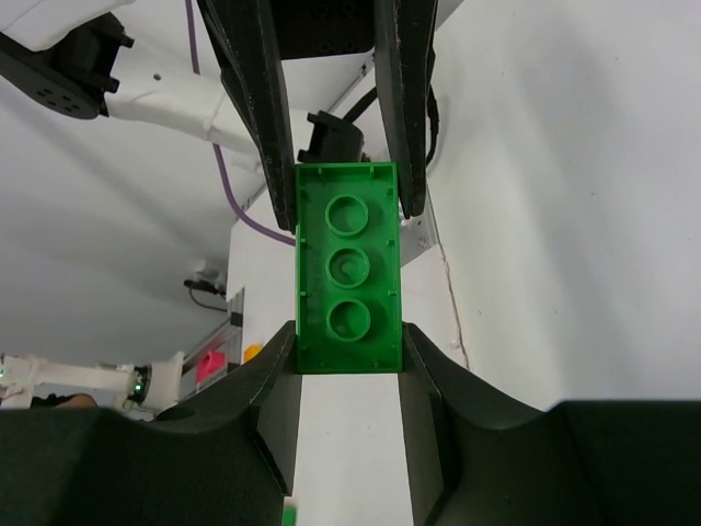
depth reading for the green brick located at (x=348, y=269) (inches): 5.2
distance pixel (x=137, y=57) to the green brick located at (x=348, y=269) (inches): 15.4
depth reading for pixel (x=521, y=113) (inches): 18.1
pixel (x=428, y=166) range from camera (inches): 22.1
measured distance pixel (x=521, y=113) to pixel (x=640, y=19) (inches): 4.9
pixel (x=54, y=305) z-depth (inches): 53.2
